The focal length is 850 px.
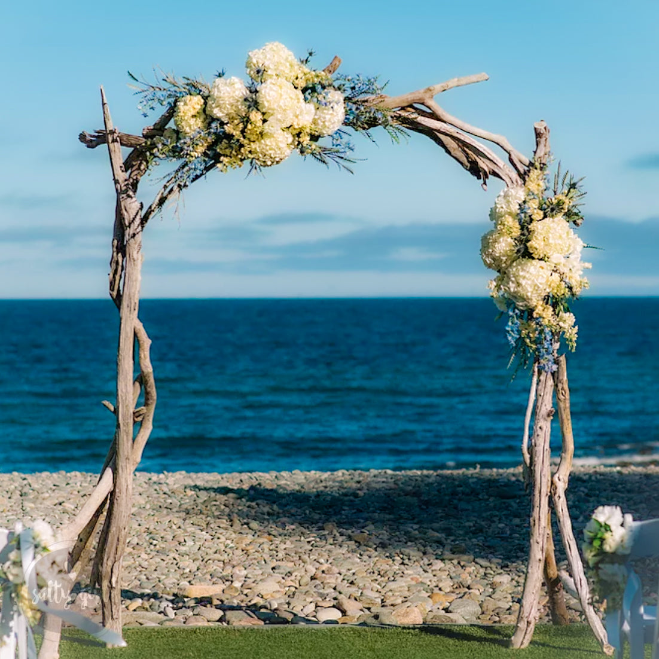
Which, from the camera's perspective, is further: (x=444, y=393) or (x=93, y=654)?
(x=444, y=393)

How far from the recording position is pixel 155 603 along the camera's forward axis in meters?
5.54

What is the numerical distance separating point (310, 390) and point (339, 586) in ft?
70.8

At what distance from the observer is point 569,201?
4.23 m

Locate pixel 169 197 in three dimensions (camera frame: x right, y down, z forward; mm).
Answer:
(-794, -658, 4238)

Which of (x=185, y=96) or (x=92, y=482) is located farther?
(x=92, y=482)

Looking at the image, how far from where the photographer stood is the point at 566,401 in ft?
14.5

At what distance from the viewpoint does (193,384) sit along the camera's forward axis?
28.6 m

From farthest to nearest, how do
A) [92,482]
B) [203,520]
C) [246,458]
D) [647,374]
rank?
[647,374] > [246,458] > [92,482] > [203,520]

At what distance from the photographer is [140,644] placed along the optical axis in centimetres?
450

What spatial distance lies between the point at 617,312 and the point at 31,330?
51.0m

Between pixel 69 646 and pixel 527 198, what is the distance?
329 cm

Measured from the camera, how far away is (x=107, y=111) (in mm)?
4195

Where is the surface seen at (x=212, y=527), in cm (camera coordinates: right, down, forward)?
(-106, 179, 771)

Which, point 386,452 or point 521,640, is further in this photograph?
point 386,452

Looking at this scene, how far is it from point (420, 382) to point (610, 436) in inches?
414

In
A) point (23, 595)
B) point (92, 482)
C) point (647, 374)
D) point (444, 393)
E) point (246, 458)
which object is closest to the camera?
point (23, 595)

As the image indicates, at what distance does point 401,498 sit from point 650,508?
242cm

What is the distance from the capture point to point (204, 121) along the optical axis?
4113mm

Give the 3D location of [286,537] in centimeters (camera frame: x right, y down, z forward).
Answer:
(-37, 180, 738)

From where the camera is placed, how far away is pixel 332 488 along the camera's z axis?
919cm

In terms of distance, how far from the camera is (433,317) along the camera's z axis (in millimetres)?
67812

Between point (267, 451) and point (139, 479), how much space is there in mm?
8029
